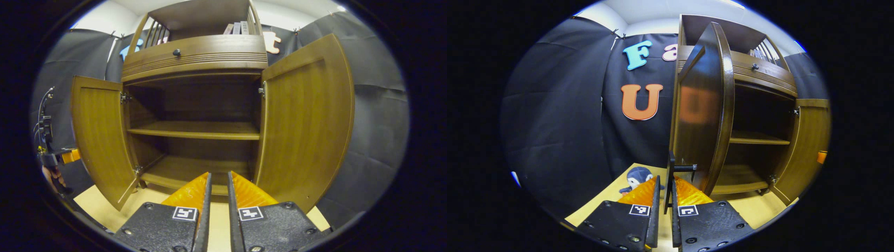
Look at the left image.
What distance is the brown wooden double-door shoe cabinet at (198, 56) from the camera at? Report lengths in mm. It's roughly 339 millimetres from the lens.
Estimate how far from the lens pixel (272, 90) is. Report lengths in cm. Roughly 29.0 centimetres from the viewpoint.
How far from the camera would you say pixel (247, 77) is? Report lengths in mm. Somewhere near 421 millimetres.
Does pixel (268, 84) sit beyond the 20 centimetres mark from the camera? Yes
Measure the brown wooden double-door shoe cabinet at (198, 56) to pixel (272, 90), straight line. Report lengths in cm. It comes to 25.2 centimetres.
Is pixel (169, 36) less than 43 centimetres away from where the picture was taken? No
